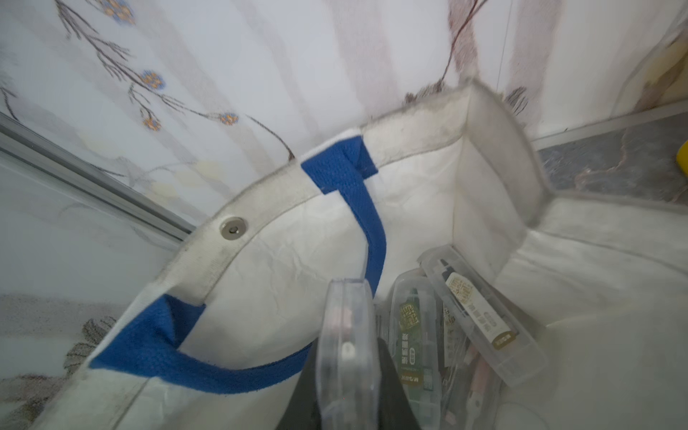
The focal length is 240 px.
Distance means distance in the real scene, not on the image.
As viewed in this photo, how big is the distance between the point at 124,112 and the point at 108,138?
5.8cm

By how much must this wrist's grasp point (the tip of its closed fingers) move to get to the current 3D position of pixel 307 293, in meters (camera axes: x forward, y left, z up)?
(0.123, 0.038, -0.018)

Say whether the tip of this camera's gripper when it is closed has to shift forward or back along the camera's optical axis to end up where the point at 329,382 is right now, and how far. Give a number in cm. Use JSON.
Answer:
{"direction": "back", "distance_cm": 3.5}

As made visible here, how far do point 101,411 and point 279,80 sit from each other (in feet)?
0.962

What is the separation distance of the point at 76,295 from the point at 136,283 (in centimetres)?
7.5

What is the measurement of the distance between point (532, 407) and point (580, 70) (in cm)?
35.6

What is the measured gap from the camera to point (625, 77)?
0.307 meters

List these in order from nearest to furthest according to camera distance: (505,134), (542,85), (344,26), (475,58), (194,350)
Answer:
(505,134)
(194,350)
(344,26)
(475,58)
(542,85)

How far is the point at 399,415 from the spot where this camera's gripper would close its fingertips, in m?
0.038

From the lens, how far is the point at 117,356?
0.371 feet

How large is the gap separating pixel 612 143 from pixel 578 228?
0.346m

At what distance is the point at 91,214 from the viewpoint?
0.369 metres

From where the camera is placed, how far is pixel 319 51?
0.263 meters

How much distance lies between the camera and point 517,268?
15.1 cm

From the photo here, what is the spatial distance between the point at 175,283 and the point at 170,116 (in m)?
0.274

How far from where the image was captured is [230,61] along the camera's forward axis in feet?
0.873

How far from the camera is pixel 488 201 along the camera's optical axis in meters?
0.132

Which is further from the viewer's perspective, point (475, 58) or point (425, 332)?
point (475, 58)

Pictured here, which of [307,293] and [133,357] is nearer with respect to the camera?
[133,357]

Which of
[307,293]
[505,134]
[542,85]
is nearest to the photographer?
[505,134]

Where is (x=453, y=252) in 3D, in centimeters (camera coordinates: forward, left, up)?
(26.3, -11.4, -4.1)

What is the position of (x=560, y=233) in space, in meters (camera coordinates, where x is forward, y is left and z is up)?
(0.096, -0.085, -0.008)

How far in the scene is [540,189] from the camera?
90 mm

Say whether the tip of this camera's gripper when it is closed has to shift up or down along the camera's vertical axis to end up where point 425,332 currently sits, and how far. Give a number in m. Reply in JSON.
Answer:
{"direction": "down", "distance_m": 0.058}

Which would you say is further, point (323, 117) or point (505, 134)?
point (323, 117)

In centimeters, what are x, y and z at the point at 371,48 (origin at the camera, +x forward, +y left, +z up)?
(26.4, -2.4, 16.9)

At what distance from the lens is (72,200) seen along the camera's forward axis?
350 millimetres
